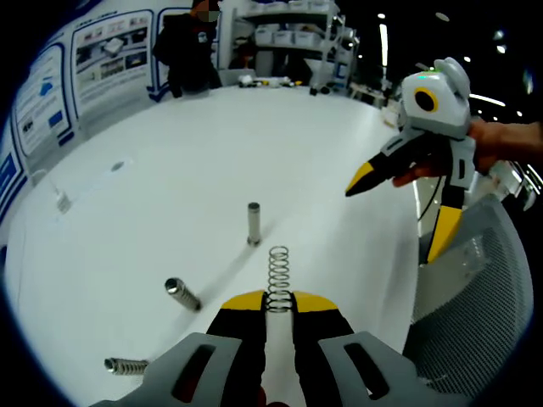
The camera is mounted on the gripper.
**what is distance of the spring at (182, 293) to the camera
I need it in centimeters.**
Maybe 11.0 cm.

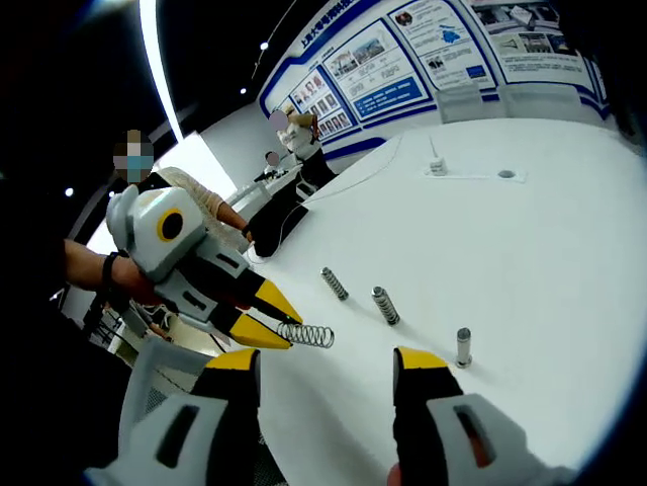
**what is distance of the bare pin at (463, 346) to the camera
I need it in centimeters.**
Maybe 12.7 cm.

